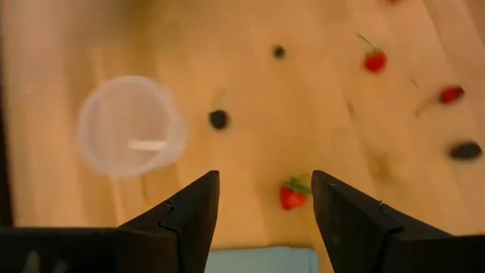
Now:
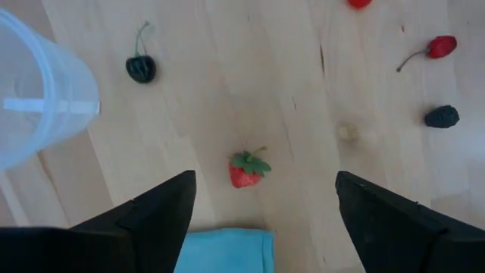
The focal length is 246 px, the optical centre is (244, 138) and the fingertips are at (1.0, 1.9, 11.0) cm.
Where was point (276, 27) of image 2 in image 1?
[313, 89]
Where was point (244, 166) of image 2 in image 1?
[291, 188]
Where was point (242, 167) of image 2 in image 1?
[290, 189]
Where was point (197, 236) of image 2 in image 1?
[251, 251]
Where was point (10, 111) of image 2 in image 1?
[130, 148]
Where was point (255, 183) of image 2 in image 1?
[301, 204]
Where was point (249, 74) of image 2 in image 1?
[294, 122]
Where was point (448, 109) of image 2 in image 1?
[469, 143]
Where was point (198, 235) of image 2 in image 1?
[252, 251]
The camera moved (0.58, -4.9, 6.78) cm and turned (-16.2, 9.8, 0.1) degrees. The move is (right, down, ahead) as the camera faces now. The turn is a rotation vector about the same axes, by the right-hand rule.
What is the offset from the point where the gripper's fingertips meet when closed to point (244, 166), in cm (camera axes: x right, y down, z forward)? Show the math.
In image 1: (291, 188)
Lens distortion: small
Without the rotation = (291, 188) rotated by (16.2, -9.8, -0.1) degrees = (248, 117)
Disparity in y = 117 - 166 = -49 px
Pixels from centre = 117 - 138 = -21 px
Depth = (focal length * move down - pixels from centre * move ahead) / disparity = (246 * (-4.9) - (-21) * 6.78) / (-49) = (-1205.4 - (-142.38)) / (-49) = -1063.02 / (-49) = 21.7 cm
Right of the camera = (x - centre x) * depth / focal length = (244 - 244) * 21.7 / 246 = 0.0 cm
Down from the camera = (y - centre y) * depth / focal length = (166 - 138) * 21.7 / 246 = 2.5 cm
From the fingertips = (right, down, depth) - fingertips = (0.0, 2.5, 21.7) - (1.0, 1.9, 11.0) = (-1.0, 0.6, 10.7) cm
If I closed now, would that point be between the fingertips? no
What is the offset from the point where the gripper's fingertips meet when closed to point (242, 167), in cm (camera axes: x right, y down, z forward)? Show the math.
In image 1: (290, 189)
Lens distortion: small
Without the rotation = (290, 189) rotated by (16.2, -9.8, -0.1) degrees = (247, 118)
Disparity in y = 118 - 167 = -49 px
Pixels from centre = 118 - 138 = -20 px
Depth = (focal length * move down - pixels from centre * move ahead) / disparity = (246 * (-4.9) - (-20) * 6.78) / (-49) = (-1205.4 - (-135.6)) / (-49) = -1069.8 / (-49) = 21.8 cm
Right of the camera = (x - centre x) * depth / focal length = (242 - 244) * 21.8 / 246 = -0.2 cm
Down from the camera = (y - centre y) * depth / focal length = (167 - 138) * 21.8 / 246 = 2.6 cm
From the fingertips = (right, down, depth) - fingertips = (-0.2, 2.6, 21.8) - (1.0, 1.9, 11.0) = (-1.2, 0.7, 10.8) cm
If I closed now, would that point be between the fingertips? no
